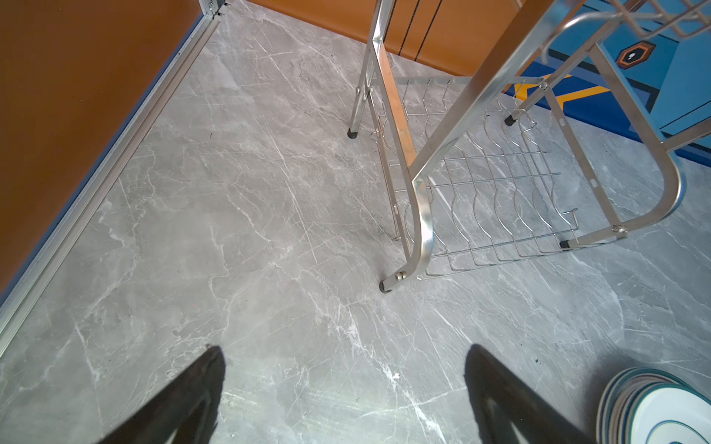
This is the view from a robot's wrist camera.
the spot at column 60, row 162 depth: 0.299 m
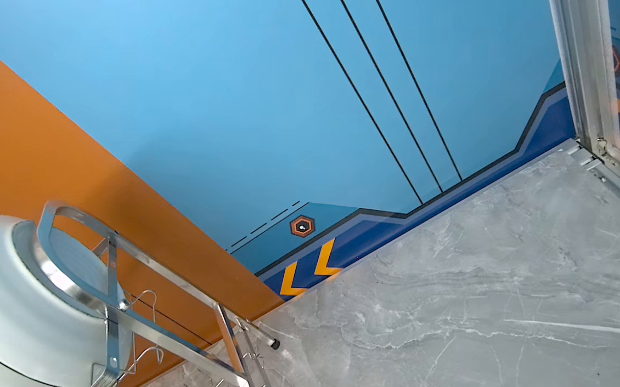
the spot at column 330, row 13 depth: 0.459 m
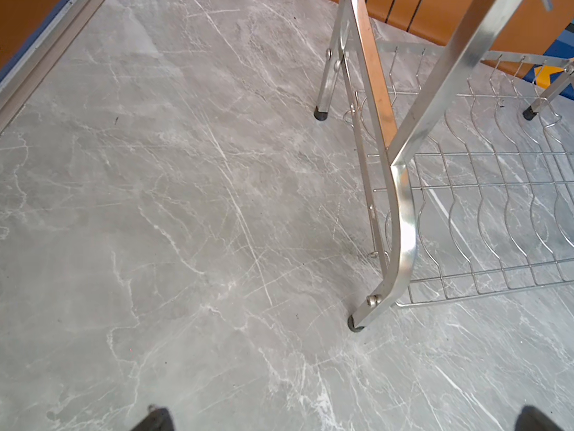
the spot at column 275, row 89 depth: 0.426 m
